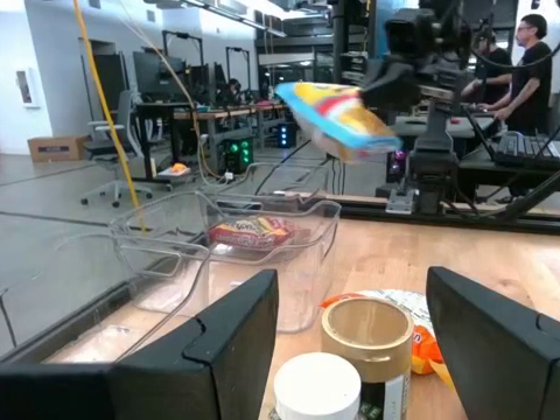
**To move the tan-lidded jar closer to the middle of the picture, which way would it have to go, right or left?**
left

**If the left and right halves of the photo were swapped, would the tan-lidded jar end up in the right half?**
no

